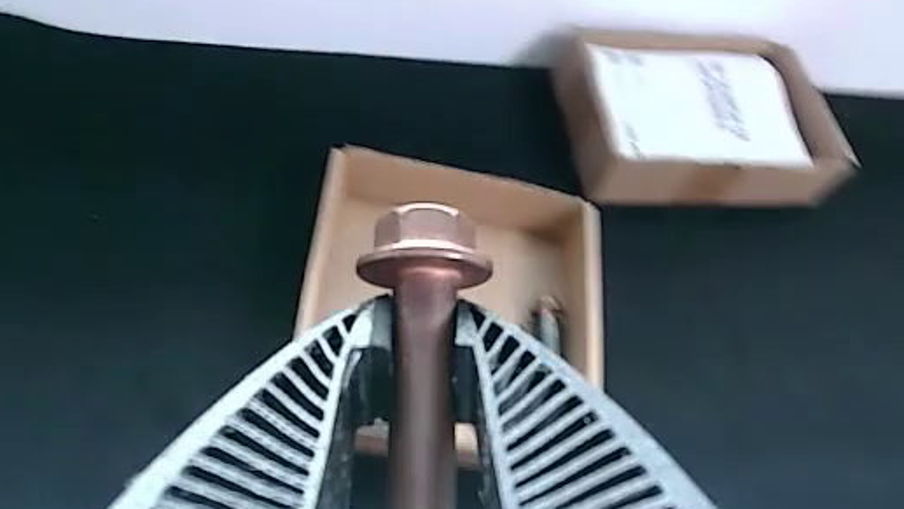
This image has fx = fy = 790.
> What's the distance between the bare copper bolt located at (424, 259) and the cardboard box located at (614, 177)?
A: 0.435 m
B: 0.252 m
A
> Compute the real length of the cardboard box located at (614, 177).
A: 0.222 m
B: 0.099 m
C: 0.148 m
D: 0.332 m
A
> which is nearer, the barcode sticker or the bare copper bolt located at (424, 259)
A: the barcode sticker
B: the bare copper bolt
B
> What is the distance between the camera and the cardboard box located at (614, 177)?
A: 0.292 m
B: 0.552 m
B
